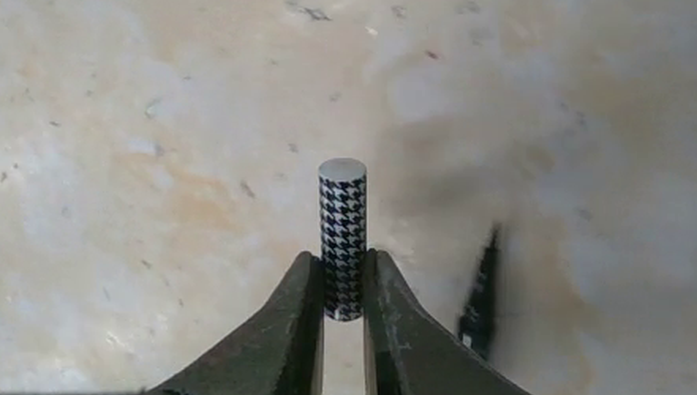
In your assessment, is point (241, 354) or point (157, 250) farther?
point (157, 250)

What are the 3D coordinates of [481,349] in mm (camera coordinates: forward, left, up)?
(171, -33, -38)

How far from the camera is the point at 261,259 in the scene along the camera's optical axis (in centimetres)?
18.6

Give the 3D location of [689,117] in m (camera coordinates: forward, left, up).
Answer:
(0.141, -0.072, 0.017)

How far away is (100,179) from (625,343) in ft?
0.476

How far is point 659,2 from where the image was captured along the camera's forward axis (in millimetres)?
135

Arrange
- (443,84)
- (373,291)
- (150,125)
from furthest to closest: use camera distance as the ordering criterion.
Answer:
(150,125) → (443,84) → (373,291)

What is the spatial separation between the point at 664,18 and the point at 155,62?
0.120m

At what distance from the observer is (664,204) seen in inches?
5.87

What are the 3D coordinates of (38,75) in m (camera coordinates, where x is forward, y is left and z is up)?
(0.188, 0.085, 0.034)

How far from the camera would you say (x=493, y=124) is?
0.154 metres

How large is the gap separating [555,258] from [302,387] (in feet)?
0.287

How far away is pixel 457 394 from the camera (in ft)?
0.250

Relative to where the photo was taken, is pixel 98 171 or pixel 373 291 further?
pixel 98 171

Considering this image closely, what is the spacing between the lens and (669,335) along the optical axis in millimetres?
159

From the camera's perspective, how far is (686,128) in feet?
0.466

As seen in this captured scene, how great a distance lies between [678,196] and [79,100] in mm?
153

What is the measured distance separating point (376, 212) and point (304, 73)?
3.9 centimetres

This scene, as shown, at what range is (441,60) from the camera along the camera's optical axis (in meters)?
0.153

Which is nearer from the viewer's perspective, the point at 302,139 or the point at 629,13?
the point at 629,13

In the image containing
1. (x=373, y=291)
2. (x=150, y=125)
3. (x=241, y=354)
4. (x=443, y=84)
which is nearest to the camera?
(x=241, y=354)

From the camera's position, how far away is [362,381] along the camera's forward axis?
191 millimetres
